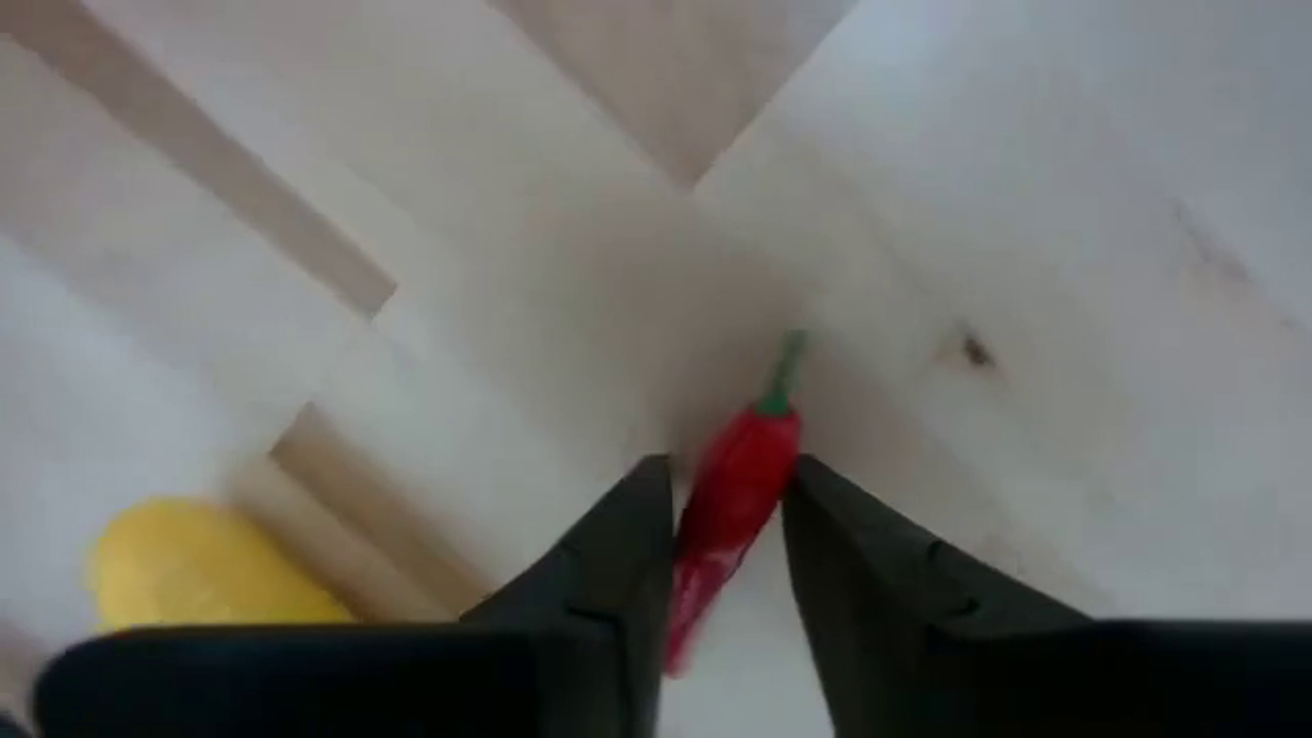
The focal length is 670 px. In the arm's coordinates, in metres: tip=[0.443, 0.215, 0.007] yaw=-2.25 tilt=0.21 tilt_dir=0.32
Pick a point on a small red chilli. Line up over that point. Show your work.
Small red chilli: pixel (732, 493)
Where the gripper would land: (728, 486)
Error right in the image ≈ 0.001 m
Error up in the image ≈ 0.003 m
Image right, in the arm's axes = (cos(yaw), sin(yaw)) = (cos(-2.25), sin(-2.25)) = (-0.628, -0.778)
Image up, in the arm's axes = (-sin(yaw), cos(yaw)) = (0.778, -0.628)
Move = error right × image right + error up × image up = 0.001 × (-0.628, -0.778) + 0.003 × (0.778, -0.628) = (0.002, -0.003) m
Goal = tip + move = (0.443, 0.215) + (0.002, -0.003) = (0.445, 0.212) m
Distance to move = √(0.002² + (-0.003)²) = 0.004 m
Lined up before moving (within 0.02 m)? 0.004 < 0.02, so yes
